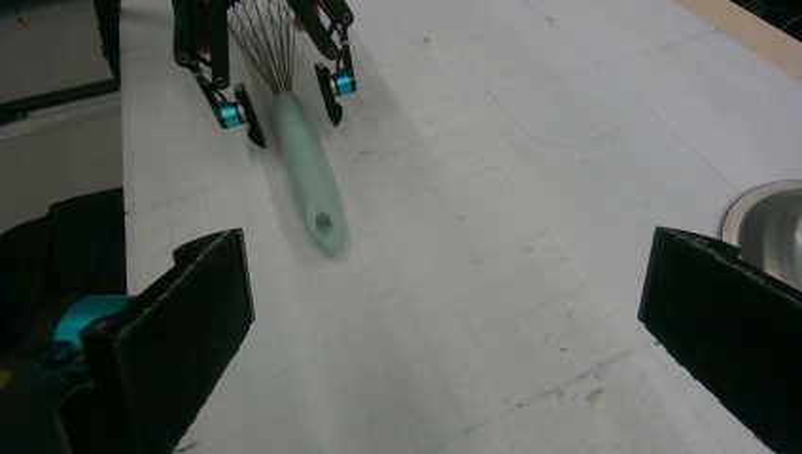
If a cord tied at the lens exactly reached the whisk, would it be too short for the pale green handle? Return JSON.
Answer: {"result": "no"}
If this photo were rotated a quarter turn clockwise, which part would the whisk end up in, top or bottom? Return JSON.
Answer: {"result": "top"}
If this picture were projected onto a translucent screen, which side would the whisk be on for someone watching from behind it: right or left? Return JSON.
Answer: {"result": "right"}
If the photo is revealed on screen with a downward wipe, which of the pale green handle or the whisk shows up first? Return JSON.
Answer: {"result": "the whisk"}
